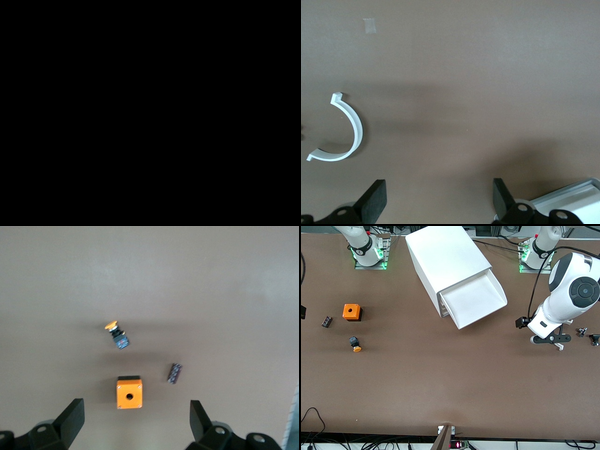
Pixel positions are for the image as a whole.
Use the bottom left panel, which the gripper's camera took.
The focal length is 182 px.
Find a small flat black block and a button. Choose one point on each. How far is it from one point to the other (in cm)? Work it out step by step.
Small flat black block: at (175, 372), depth: about 57.6 cm
Button: at (117, 333), depth: about 52.4 cm
Difference in the image plane: about 21.4 cm
Depth difference = 57.6 - 52.4 = 5.2 cm
Distance = sqrt(difference in the image plane^2 + depth difference^2) = sqrt(21.4^2 + 5.2^2) = 22.0 cm
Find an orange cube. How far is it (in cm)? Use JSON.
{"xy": [129, 394], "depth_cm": 54.4}
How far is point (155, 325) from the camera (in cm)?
55.9
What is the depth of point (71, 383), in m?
0.564
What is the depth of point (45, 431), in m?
0.107
